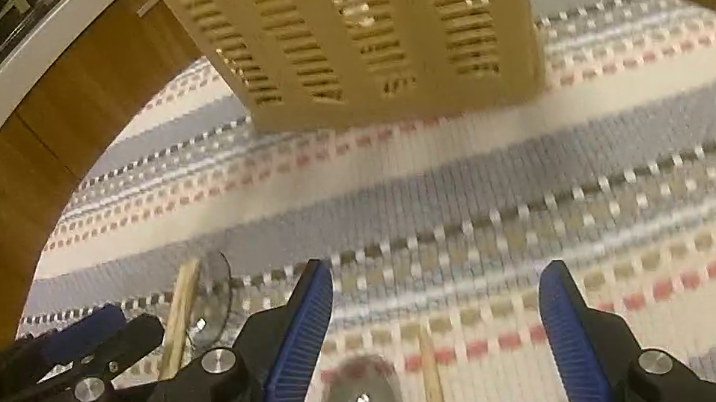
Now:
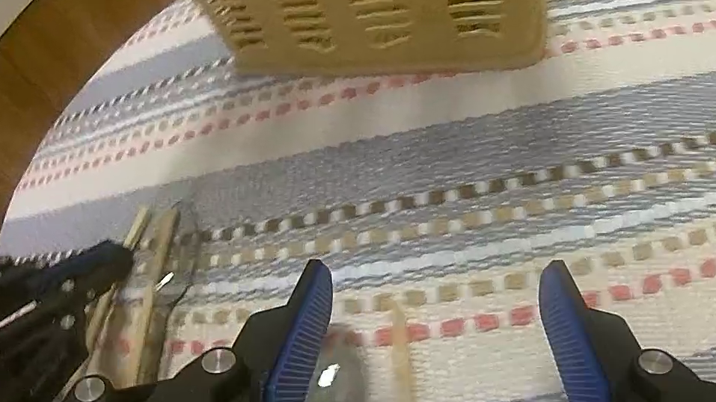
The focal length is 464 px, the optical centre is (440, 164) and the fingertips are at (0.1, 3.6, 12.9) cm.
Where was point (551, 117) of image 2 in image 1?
[555, 145]
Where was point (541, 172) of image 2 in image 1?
[549, 197]
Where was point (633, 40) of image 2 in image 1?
[627, 66]
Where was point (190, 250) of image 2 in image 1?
[221, 298]
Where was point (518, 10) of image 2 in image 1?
[514, 48]
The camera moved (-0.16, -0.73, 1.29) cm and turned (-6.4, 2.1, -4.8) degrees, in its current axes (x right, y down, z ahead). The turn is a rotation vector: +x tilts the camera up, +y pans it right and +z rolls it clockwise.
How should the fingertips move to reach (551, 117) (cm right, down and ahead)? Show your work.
Same point in image 1: (555, 145)
Lens distortion: too large to triangulate
Estimated depth: about 20.8 cm
Right of the camera = (x - centre x) * depth / focal length = (551 - 440) * 20.8 / 464 = 5.0 cm
Down from the camera = (y - centre y) * depth / focal length = (117 - 164) * 20.8 / 464 = -2.1 cm
Offset = (right, down, depth) - fingertips = (5.0, -2.1, 20.8) - (0.1, 3.6, 12.9) = (4.9, -5.7, 7.9) cm
Between the fingers? no
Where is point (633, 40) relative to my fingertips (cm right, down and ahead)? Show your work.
Same point in image 1: (627, 66)
Lens distortion: too large to triangulate
Estimated depth: about 22.3 cm
Right of the camera: about 10.2 cm
Down from the camera: about -6.5 cm
Offset = (right, down, depth) - fingertips = (10.2, -6.5, 22.3) - (0.1, 3.6, 12.9) = (10.1, -10.1, 9.4) cm
Between the fingers? no
